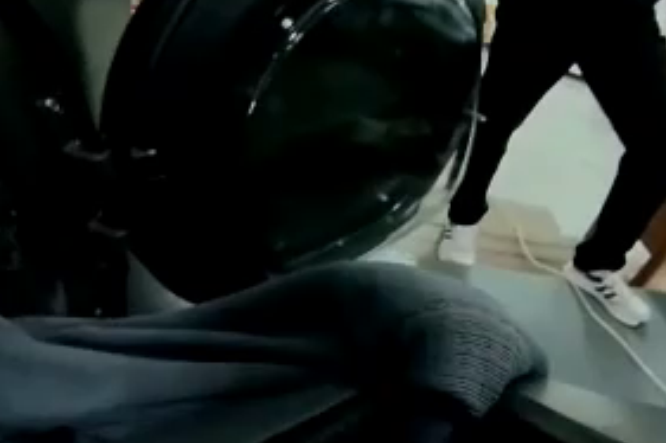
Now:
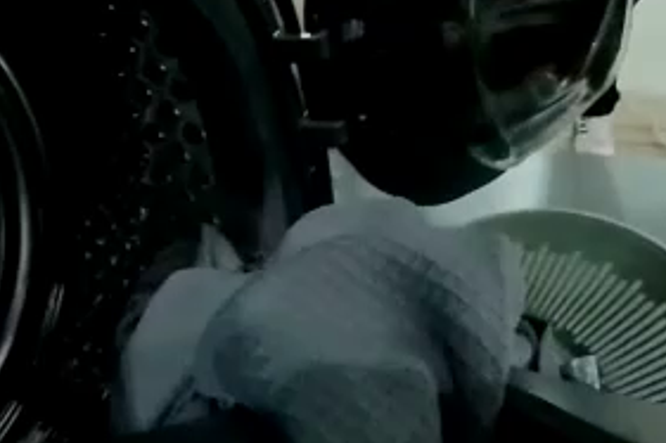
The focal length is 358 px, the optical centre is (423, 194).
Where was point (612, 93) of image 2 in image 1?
[480, 204]
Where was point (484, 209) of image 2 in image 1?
hidden
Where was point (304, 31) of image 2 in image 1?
[93, 149]
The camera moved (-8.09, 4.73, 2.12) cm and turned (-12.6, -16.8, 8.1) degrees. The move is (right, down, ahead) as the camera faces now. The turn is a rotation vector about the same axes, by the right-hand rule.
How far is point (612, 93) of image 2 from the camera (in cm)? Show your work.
Match in image 1: (480, 204)
Lens distortion: too large to triangulate
Depth ≈ 95.2 cm
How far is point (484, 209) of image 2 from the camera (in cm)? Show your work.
Match in image 1: hidden, so can't triangulate
Depth ≈ 75.0 cm
